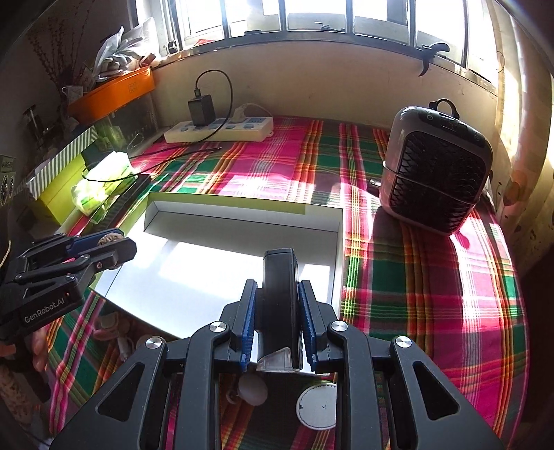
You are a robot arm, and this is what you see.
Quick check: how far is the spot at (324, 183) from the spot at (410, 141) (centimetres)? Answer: approximately 13.7 cm
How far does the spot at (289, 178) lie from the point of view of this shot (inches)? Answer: approximately 11.3 in
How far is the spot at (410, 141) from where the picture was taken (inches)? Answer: approximately 6.1 in
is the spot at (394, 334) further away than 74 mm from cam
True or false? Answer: true
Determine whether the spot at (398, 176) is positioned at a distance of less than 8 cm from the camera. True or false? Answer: false
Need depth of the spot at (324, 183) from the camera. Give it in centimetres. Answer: approximately 27.7 cm
